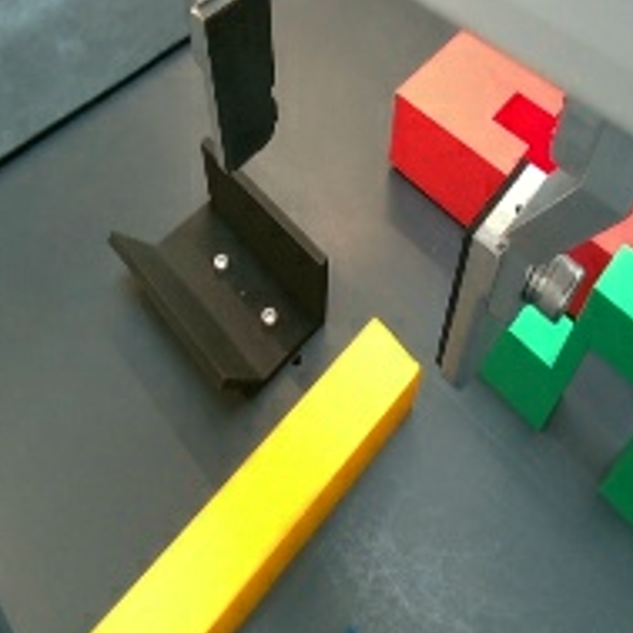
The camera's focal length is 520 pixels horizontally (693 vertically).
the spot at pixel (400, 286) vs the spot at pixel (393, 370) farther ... The spot at pixel (400, 286).
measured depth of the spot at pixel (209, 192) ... 39.3 cm.
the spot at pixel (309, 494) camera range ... 26.5 cm.
